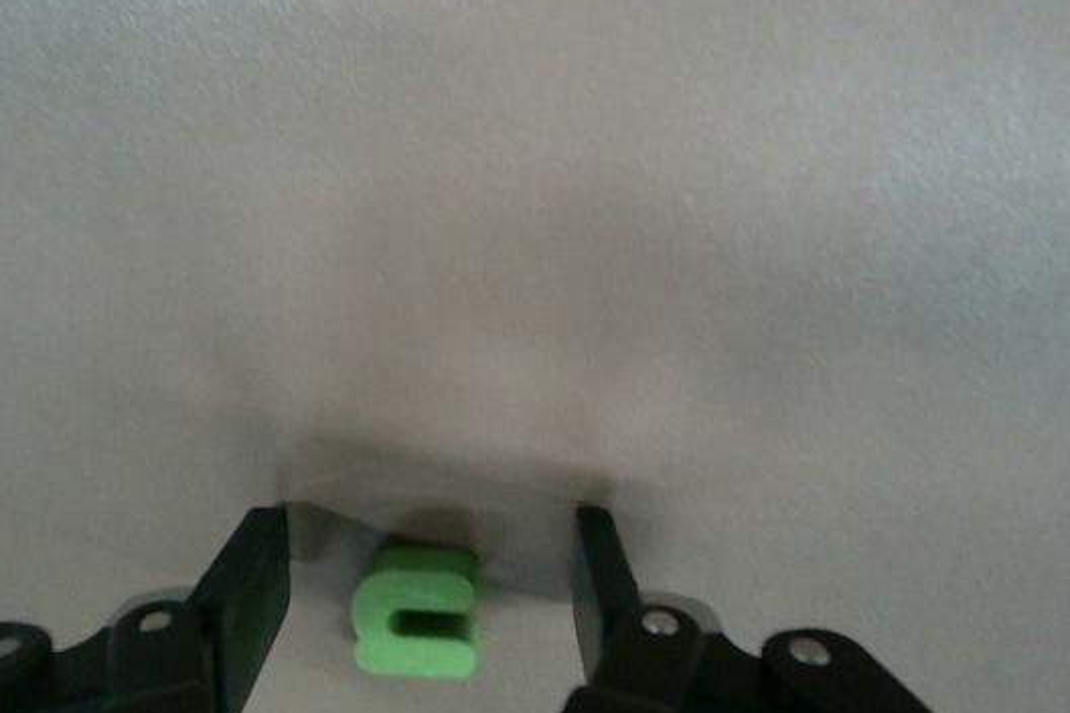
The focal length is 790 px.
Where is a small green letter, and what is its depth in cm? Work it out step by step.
Location: (414, 600)
Endpoints: (415, 547), (415, 675)
Span in the image = 675 − 547 = 128 px
Actual span ≈ 2.5 cm
Distance from the camera = focal length × actual span ÷ span in the image = 790 × 2.5 ÷ 128 = 15.4 cm
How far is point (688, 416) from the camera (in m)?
0.146
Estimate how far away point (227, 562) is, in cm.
13.4
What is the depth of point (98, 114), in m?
0.143
